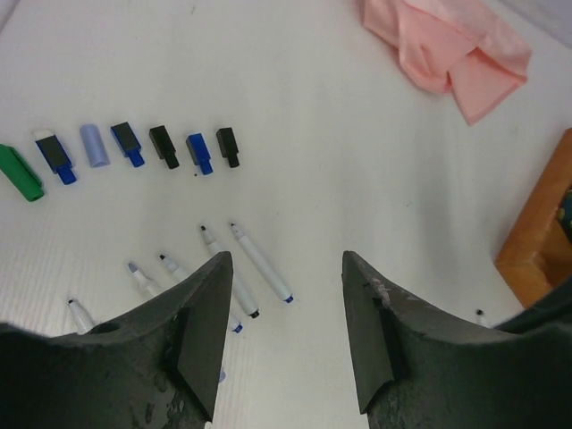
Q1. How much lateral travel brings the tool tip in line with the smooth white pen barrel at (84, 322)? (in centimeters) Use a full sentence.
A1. Measured left/right from the fingertips, the smooth white pen barrel at (84, 322) sits 13.7 centimeters left.

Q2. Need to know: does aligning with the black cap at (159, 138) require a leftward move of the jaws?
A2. yes

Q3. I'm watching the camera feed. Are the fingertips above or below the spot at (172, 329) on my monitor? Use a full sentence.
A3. The fingertips appear above the spot at (172, 329) in the image.

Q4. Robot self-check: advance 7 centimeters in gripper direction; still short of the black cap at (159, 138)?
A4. yes

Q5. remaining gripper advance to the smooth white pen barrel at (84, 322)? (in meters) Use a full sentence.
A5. The approach-axis offset between the TCP and the smooth white pen barrel at (84, 322) is 0.013 meters.

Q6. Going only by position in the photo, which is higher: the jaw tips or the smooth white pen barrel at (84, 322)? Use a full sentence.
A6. In the photo, the jaw tips appear higher than the smooth white pen barrel at (84, 322).

